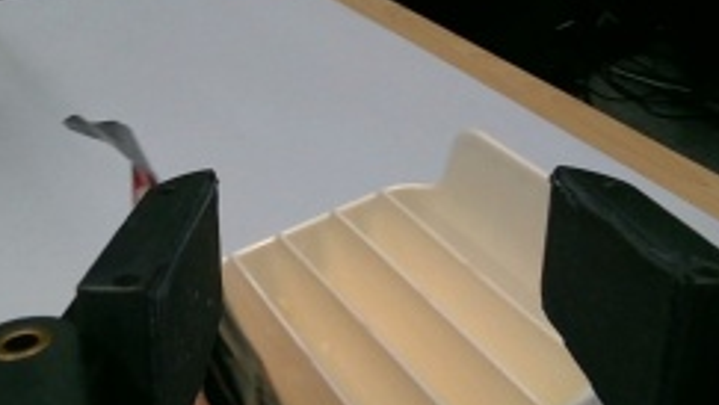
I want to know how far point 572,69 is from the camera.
about 183.1 cm
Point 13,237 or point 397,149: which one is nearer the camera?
point 13,237
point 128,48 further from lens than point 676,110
no
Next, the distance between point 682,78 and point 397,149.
about 186.9 cm
